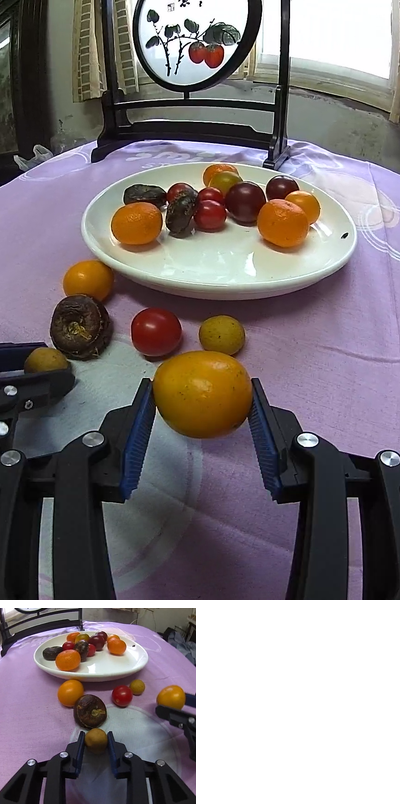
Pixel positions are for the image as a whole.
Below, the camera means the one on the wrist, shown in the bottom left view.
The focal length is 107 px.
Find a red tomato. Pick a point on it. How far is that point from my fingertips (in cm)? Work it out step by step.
Where the fingertips would meet: pixel (95, 736), depth ≈ 13.1 cm
Red tomato: pixel (122, 695), depth ≈ 13.9 cm
Ahead = object depth - fingertip depth = 13.9 - 13.1 = 0.8 cm
Right of the fingertips ≈ 3.6 cm
Down from the fingertips ≈ -5.2 cm
Straight-line distance = √(ahead² + right² + down²) = √(0.8² + 3.6² + (-5.2)²) = 6.4 cm
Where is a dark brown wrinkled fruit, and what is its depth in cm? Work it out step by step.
Position in the image: (90, 712)
Edge pixels: (77, 699), (101, 724)
Size in pixels = √((101 - 77)² + (724 - 699)²) = 35 px
True size ≈ 4.0 cm
Distance = focal length × true size / size in pixels = 107 × 4.0 / 35 = 12.2 cm
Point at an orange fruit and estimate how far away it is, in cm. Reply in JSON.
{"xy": [70, 692], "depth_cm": 13.1}
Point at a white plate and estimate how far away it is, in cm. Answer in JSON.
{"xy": [114, 667], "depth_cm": 20.1}
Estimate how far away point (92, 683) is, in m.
0.18
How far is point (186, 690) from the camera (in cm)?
19.2
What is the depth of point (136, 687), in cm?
16.0
